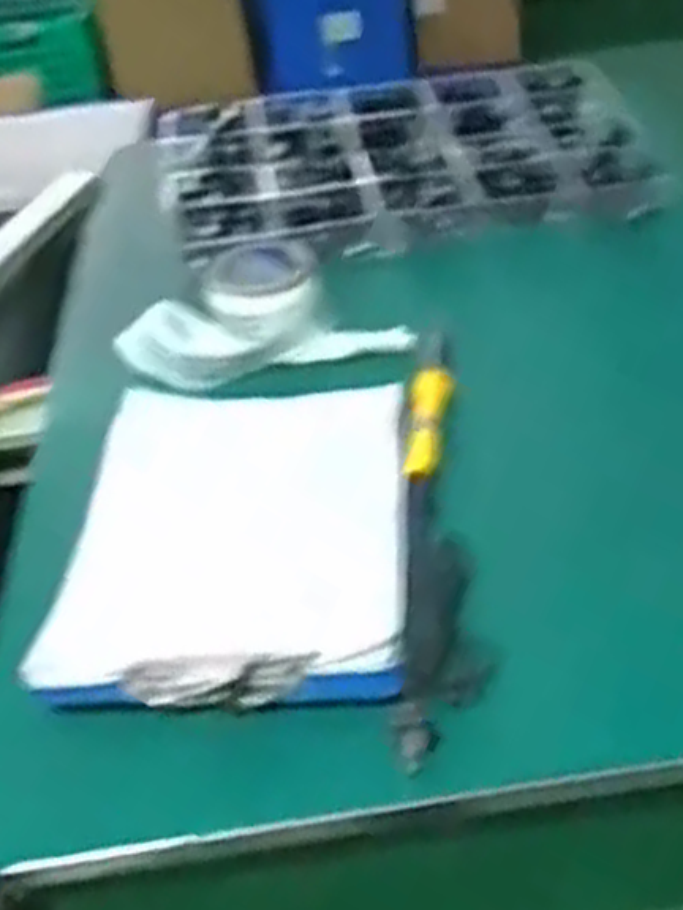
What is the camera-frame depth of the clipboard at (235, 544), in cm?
83.8
